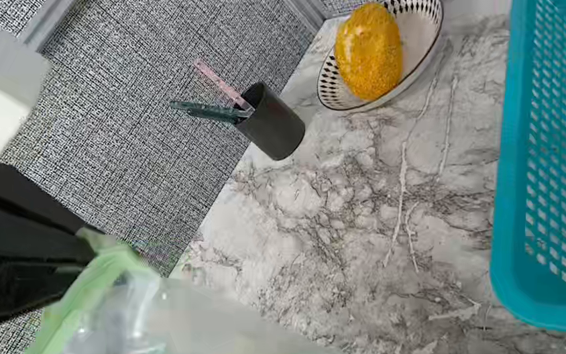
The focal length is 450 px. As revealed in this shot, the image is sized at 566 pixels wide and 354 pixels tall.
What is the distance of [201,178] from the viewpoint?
87.7 cm

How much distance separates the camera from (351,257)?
53.6 centimetres

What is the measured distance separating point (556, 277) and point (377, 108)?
0.370 metres

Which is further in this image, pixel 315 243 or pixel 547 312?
pixel 315 243

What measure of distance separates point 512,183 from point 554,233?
49 millimetres

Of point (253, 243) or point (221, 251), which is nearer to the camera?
point (253, 243)

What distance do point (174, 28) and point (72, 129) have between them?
0.246m

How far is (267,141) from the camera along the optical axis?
71.3 cm

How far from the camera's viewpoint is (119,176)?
791 mm

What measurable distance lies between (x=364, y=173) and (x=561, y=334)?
29.0 centimetres

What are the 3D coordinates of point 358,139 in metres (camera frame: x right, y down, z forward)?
(0.104, -0.051, 0.644)

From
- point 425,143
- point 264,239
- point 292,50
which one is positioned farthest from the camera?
point 292,50

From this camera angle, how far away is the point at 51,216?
0.672 feet

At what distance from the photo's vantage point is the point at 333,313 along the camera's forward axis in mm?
511

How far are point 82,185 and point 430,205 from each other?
0.571m

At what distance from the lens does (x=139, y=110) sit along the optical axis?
31.28 inches

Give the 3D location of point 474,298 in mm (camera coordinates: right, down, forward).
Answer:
(169, 100, 412)

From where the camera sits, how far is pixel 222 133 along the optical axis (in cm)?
88.9

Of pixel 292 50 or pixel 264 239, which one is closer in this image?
pixel 264 239

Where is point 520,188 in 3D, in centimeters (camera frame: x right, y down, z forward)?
(16.1, 0.7, 31.6)

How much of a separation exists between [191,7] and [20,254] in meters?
0.712

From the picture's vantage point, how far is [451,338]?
1.334 ft

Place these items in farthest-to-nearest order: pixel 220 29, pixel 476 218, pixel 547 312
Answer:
pixel 220 29 > pixel 476 218 > pixel 547 312
